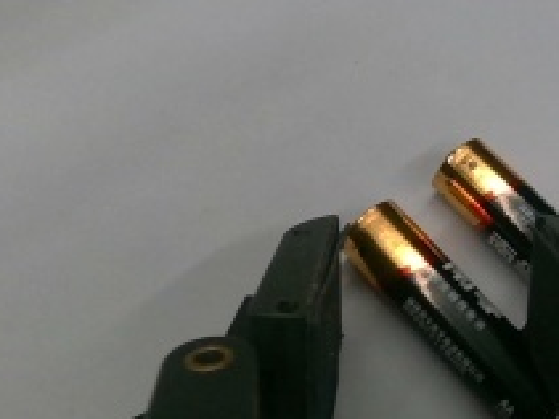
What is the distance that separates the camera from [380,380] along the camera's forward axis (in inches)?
4.13

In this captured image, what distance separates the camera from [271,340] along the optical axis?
70mm

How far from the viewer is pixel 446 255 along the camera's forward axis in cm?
10.9

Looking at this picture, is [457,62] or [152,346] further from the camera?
[457,62]

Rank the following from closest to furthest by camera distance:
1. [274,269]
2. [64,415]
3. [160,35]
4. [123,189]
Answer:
[274,269] → [64,415] → [123,189] → [160,35]

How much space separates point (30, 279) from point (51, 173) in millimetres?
24

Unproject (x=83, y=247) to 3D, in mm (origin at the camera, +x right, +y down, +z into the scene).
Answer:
(-38, 8, 121)

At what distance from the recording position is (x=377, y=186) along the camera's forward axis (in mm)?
124

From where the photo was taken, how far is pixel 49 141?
133mm

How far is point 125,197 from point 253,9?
0.196ft

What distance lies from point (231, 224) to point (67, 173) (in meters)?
0.036

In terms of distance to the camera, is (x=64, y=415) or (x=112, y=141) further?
(x=112, y=141)

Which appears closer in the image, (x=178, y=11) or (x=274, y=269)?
(x=274, y=269)

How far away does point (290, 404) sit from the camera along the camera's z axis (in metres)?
0.071

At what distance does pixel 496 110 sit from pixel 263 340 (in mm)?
92

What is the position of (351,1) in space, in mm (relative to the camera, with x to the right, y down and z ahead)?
(19, -54, 152)

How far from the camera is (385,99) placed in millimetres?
136

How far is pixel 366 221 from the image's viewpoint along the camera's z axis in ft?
0.371

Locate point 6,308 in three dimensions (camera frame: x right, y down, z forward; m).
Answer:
(-0.050, 0.019, 0.116)

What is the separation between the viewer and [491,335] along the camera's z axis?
94mm

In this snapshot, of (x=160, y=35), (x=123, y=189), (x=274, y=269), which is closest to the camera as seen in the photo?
(x=274, y=269)

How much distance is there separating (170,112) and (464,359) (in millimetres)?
83

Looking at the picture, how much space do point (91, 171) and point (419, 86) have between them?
0.076m
